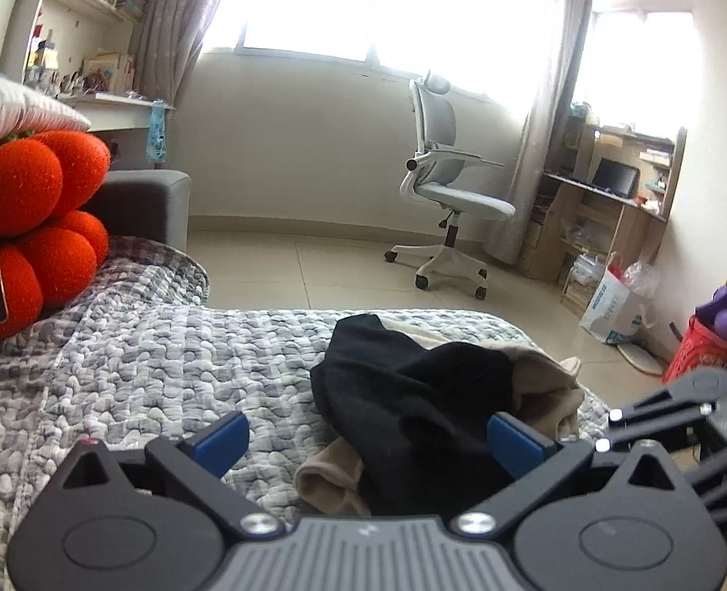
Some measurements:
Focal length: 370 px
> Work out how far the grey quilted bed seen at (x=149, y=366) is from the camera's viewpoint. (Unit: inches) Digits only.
11.8
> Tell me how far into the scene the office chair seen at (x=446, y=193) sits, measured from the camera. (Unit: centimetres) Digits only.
164.5
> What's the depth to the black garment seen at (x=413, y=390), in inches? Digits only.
10.2
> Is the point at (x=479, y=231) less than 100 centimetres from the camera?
No
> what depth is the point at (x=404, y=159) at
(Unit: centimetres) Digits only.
217.3
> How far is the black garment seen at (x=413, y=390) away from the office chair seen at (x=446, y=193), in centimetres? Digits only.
152.7
